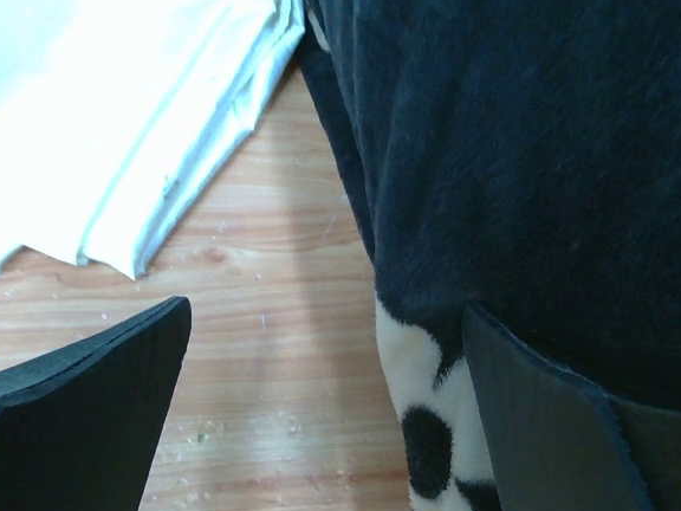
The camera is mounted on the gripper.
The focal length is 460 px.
**Which lies at the greater depth: the spot at pixel <304, 99> or the spot at pixel <550, 343>?**
the spot at pixel <304, 99>

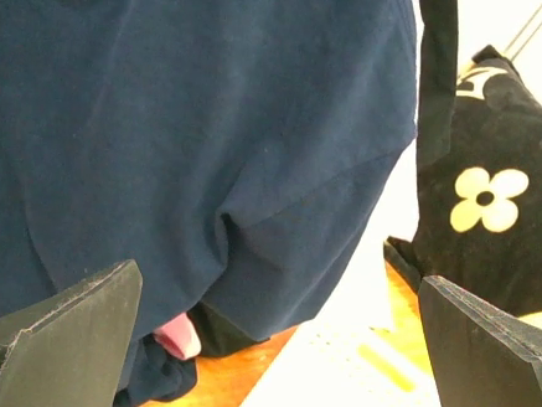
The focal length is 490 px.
**Which lies at the greater depth: the spot at pixel <241, 217> or the spot at pixel <462, 336>?**
the spot at pixel <241, 217>

